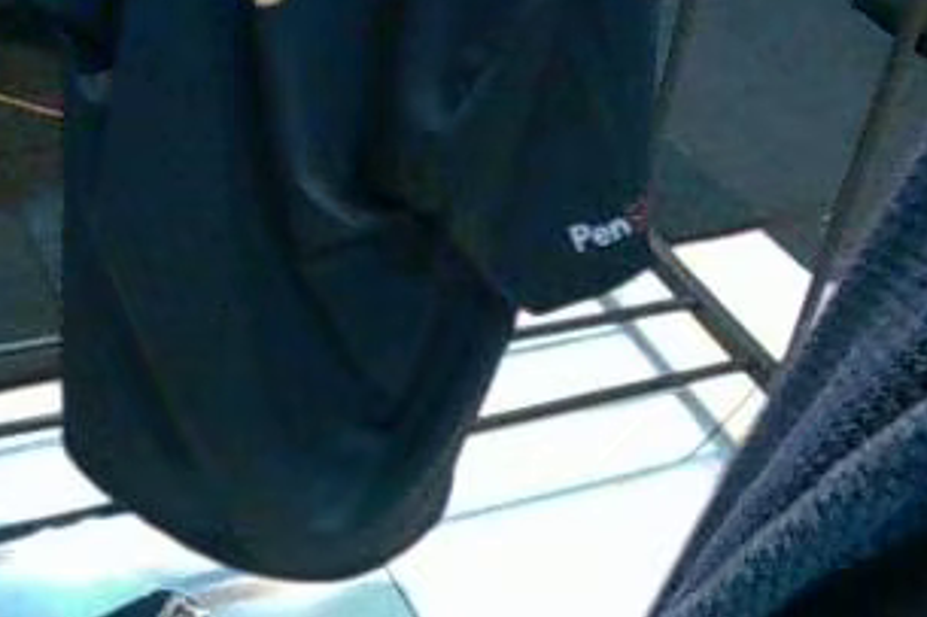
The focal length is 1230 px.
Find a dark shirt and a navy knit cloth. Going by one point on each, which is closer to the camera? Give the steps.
Dark shirt: pixel (317, 135), depth ≈ 66.7 cm
Navy knit cloth: pixel (889, 533), depth ≈ 7.0 cm
Depths: 7.0 < 66.7
Answer: navy knit cloth
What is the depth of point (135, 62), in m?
0.68
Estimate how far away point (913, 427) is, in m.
0.07
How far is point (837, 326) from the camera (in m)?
0.08
